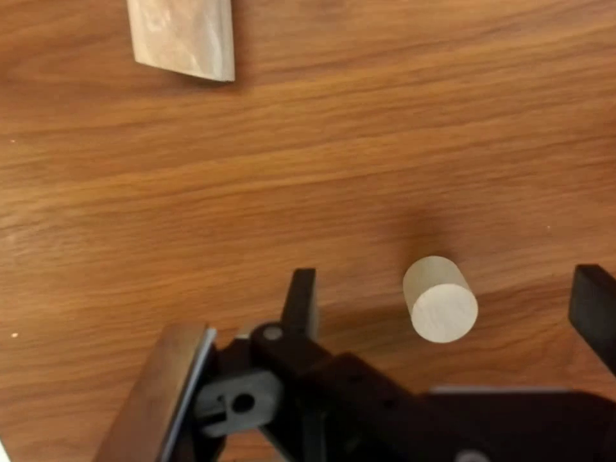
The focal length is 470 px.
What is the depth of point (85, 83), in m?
0.199
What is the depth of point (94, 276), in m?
0.229
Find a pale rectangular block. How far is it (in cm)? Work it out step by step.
Pixel: (179, 27)
Edges: (132, 40), (232, 40)
Span in pixels = 232 - 132 = 100 px
Real span: about 3.5 cm
Depth = focal length * real span / span in pixels = 470 * 3.5 / 100 = 16.4 cm
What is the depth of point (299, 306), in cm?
12.7
